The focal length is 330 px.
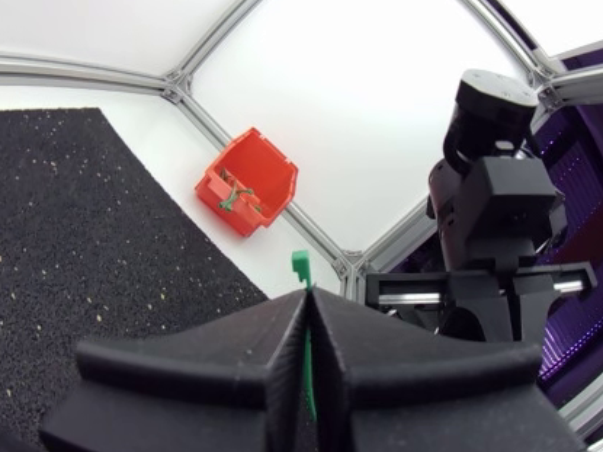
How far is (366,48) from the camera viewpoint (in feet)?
2.38

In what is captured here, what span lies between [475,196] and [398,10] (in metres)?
0.76

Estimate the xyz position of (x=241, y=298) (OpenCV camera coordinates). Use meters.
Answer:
(-0.084, 0.103, 0.454)

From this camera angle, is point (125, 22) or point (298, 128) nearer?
point (125, 22)

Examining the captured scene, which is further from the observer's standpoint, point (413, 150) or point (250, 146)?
point (413, 150)

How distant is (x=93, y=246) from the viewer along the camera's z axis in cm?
30.5

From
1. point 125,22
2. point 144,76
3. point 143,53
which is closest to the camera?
point 125,22

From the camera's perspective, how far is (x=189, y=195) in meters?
0.56

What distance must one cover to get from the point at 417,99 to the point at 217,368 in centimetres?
83.1

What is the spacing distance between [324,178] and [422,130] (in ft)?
0.91

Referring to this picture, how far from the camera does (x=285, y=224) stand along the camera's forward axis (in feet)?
2.70

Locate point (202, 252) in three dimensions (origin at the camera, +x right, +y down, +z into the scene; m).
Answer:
(-0.143, 0.039, 0.462)

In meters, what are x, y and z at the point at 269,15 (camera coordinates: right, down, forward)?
(-0.087, -0.552, 0.737)

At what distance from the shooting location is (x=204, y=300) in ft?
1.28

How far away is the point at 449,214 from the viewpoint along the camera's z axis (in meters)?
0.20

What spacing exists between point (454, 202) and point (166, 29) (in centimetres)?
73.3

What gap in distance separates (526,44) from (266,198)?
801 mm

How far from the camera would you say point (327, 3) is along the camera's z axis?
705 mm

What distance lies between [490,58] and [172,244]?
84.0 cm

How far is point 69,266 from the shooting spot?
0.26m

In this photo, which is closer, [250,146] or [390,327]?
[390,327]

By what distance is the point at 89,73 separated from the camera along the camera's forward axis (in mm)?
481

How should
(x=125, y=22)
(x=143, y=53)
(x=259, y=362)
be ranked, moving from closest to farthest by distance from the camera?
(x=259, y=362), (x=125, y=22), (x=143, y=53)
